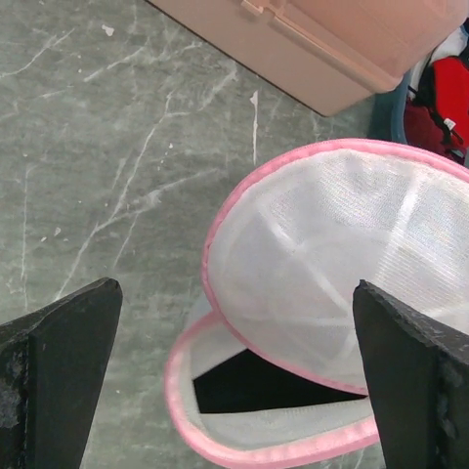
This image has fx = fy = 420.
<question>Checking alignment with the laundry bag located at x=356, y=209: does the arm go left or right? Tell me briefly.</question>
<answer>Right, that's it.</answer>
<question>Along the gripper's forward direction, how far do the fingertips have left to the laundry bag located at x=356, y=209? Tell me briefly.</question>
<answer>I'd say 0.039 m.</answer>
